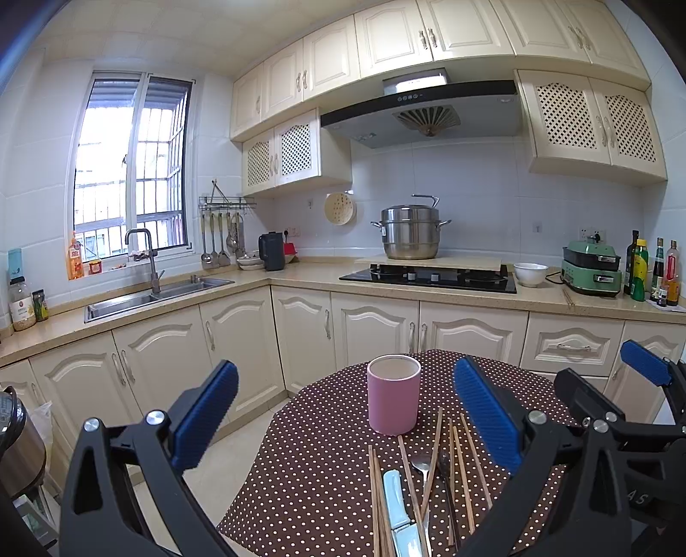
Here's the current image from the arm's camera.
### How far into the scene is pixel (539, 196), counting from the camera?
Looks like 100.7 cm.

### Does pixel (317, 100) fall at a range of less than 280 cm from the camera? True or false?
true

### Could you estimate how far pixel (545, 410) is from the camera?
33.0 cm or so.

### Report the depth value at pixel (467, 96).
Close to 70.5 cm.

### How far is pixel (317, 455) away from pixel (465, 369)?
approx 32.1 cm

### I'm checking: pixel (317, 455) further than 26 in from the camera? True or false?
false

